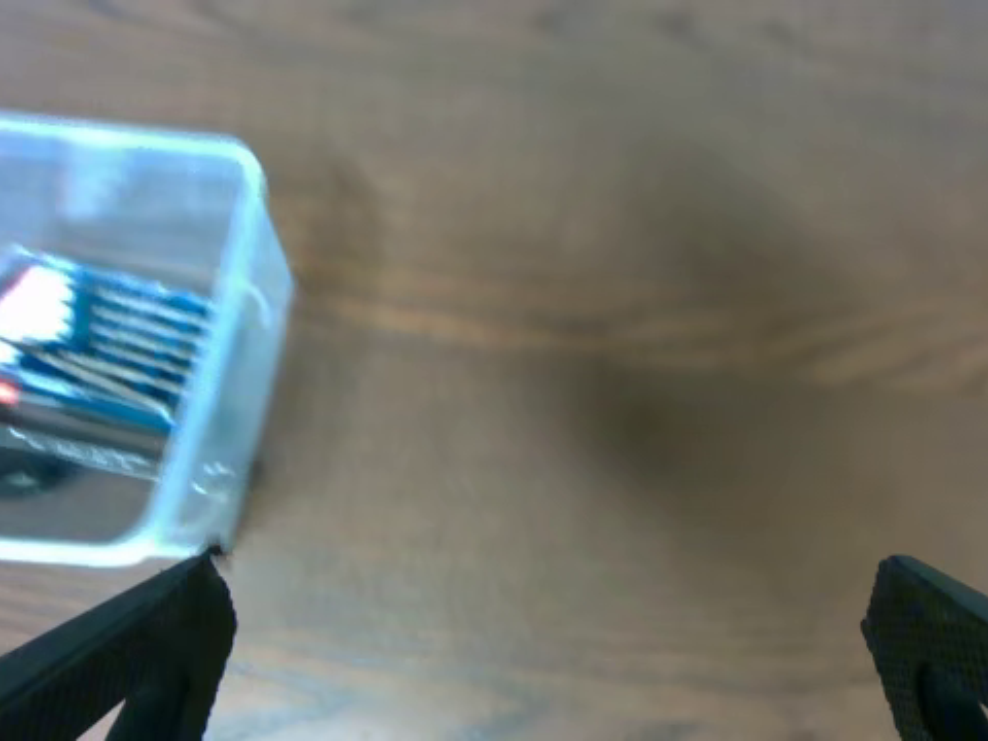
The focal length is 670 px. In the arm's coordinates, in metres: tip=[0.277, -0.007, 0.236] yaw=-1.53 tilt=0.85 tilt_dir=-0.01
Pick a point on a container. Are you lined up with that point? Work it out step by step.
Container: at (93, 280)
Where the gripper would land if it went straight down: (514, 650)
Gap right in the picture ≈ -0.236 m
Gap up in the picture ≈ 0.181 m
Picture right, in the arm's axes = (cos(yaw), sin(yaw)) = (cos(-1.53), sin(-1.53)) = (0.041, -0.999)
Picture up, in the arm's axes = (-sin(yaw), cos(yaw)) = (0.999, 0.041)
Move = gap right × picture right + gap up × picture up = -0.236 × (0.041, -0.999) + 0.181 × (0.999, 0.041) = (0.171, 0.243) m
New position = tip + move = (0.277, -0.007) + (0.171, 0.243) = (0.448, 0.236) m
Length of the move = √(0.171² + 0.243²) = 0.297 m
Lined up (within 0.02 m)? 0.297 ≥ 0.02, so no
